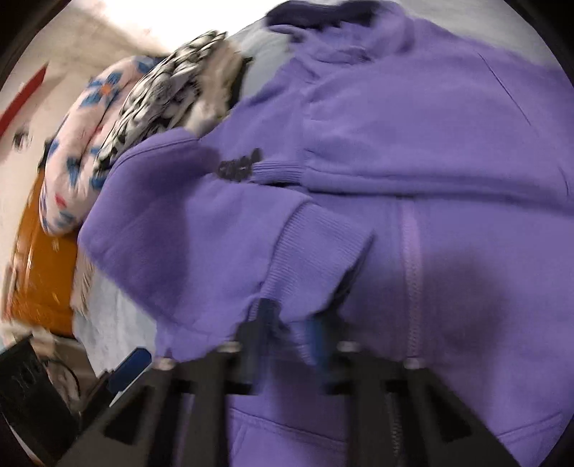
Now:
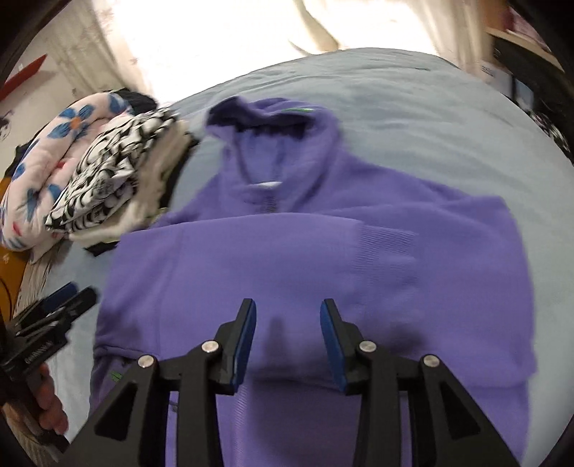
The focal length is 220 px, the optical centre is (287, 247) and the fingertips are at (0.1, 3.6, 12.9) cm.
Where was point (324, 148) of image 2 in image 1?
[401, 20]
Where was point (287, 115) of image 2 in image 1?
[353, 3]
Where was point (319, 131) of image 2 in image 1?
[388, 13]
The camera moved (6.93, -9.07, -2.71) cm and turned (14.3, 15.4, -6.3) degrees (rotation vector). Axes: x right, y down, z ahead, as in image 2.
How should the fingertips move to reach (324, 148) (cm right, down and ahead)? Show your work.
Match in image 1: (401, 20)
Lens distortion: too large to triangulate
Estimated depth ≈ 24.3 cm
Right of the camera ≈ 4.4 cm
Down from the camera ≈ -11.9 cm
Offset = (right, down, depth) - fingertips = (4.4, -11.9, 24.3) - (0.1, 3.6, 12.9) = (4.3, -15.5, 11.4) cm
If I closed now, would that point be between the fingertips? no
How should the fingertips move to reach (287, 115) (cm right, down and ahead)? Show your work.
Match in image 1: (353, 3)
Lens distortion: too large to triangulate
Estimated depth ≈ 27.1 cm
Right of the camera ≈ 0.0 cm
Down from the camera ≈ -18.7 cm
Offset = (right, down, depth) - fingertips = (0.0, -18.7, 27.1) - (0.1, 3.6, 12.9) = (-0.1, -22.3, 14.2) cm
If I closed now, would that point be between the fingertips? no
